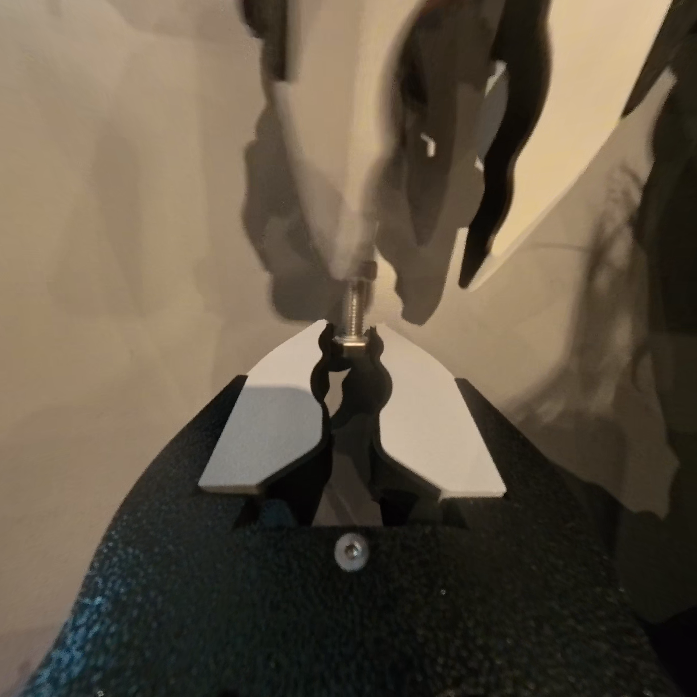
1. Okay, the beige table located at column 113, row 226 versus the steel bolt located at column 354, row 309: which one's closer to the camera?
the steel bolt
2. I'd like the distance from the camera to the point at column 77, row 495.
6 inches
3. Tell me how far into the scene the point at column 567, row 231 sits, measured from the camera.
6 inches
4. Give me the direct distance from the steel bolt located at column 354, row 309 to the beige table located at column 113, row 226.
5 inches
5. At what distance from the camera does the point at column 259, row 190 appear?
6 inches
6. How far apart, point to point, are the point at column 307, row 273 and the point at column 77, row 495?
6 inches
